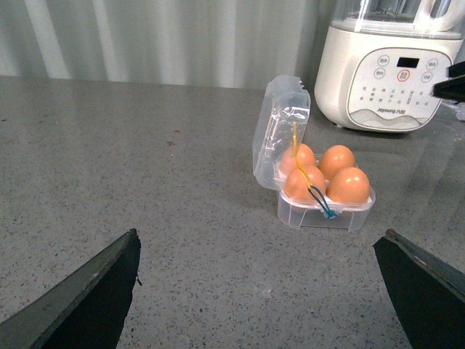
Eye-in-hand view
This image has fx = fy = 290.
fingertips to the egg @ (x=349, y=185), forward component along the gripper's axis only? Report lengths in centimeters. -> 17.0 cm
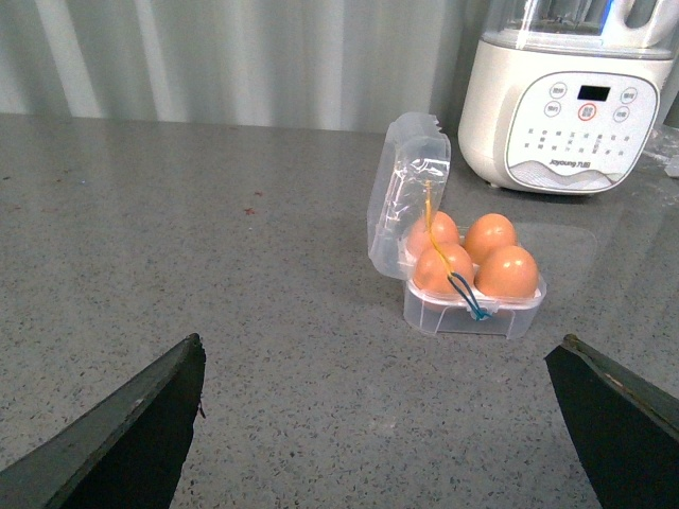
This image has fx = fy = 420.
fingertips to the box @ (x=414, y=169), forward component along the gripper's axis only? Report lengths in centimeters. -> 16.0 cm
